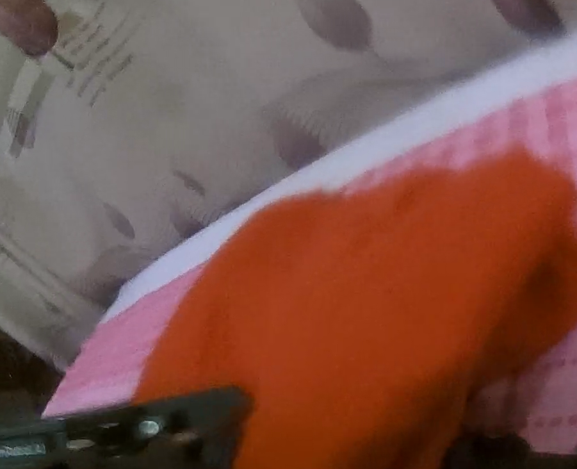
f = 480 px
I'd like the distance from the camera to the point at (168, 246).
29.0in, roughly.
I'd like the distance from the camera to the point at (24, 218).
30.2in, roughly.
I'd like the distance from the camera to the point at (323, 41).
16.0in, roughly.
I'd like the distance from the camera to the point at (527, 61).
12.2in, roughly.
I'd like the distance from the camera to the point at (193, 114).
20.6in, roughly.
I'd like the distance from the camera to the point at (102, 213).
29.5in, roughly.
